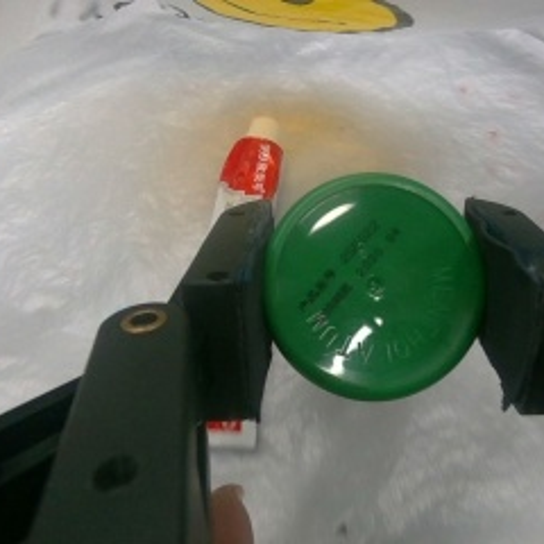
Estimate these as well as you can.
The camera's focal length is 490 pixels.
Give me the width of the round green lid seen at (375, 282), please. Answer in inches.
about 1.5 in

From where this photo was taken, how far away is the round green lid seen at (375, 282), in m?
about 0.082 m

